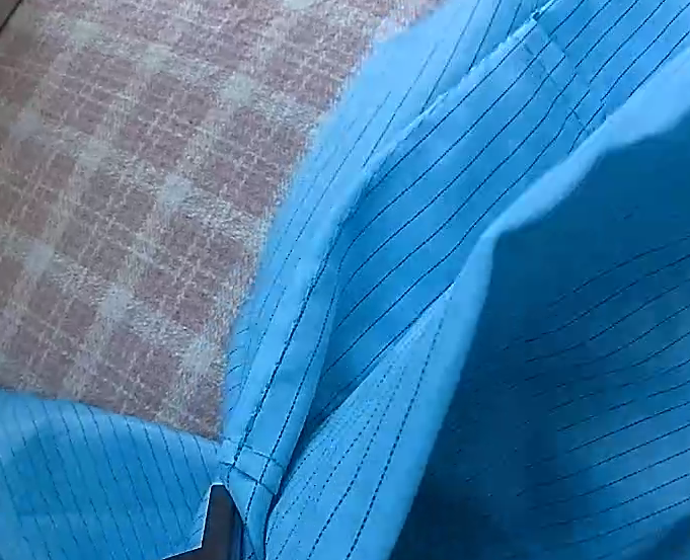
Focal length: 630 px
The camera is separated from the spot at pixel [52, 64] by 0.232 m.
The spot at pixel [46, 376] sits 0.210 m from the camera.
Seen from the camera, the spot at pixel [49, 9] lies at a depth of 0.237 m.
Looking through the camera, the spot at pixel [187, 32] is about 0.230 m away.
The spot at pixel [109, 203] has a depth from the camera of 0.220 m.
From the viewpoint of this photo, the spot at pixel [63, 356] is 0.211 m away.
